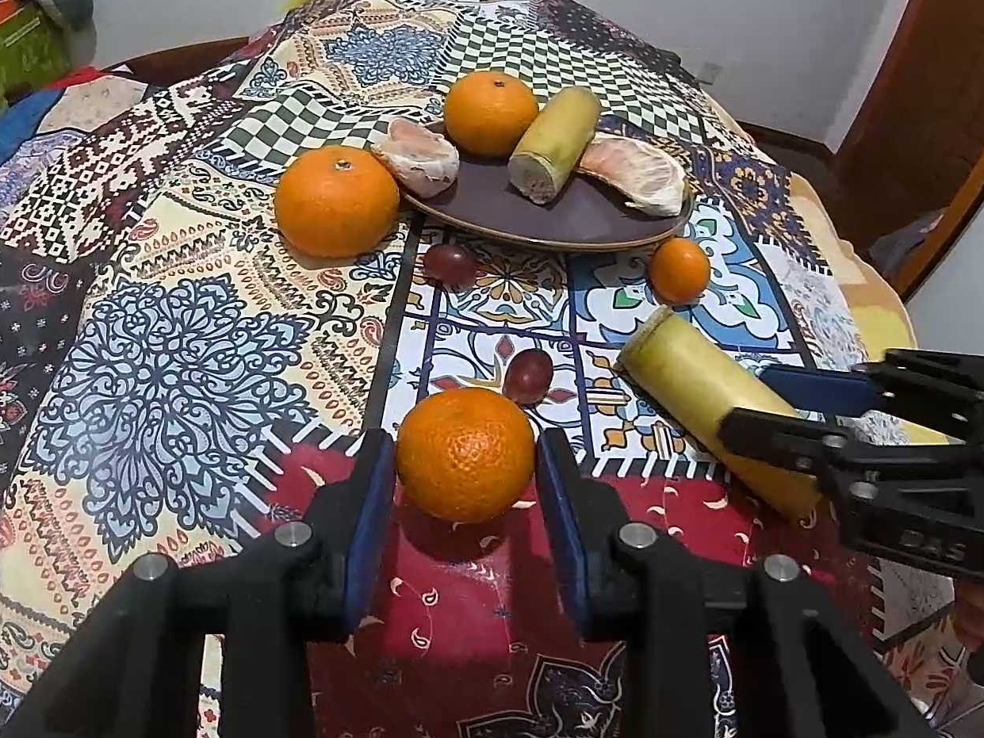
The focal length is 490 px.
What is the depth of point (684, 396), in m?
0.183
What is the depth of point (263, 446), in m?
0.163
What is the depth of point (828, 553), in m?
0.144
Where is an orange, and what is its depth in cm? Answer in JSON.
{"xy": [465, 455], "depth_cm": 11.0}
